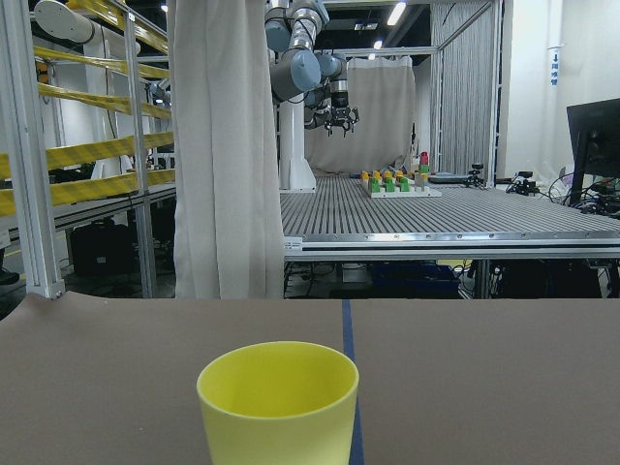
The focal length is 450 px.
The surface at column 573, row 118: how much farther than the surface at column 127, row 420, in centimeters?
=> 170.7 cm
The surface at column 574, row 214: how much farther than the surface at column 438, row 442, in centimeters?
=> 108.3 cm
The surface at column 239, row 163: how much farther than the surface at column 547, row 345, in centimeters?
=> 61.0 cm
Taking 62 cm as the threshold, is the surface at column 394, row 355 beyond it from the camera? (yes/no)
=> no
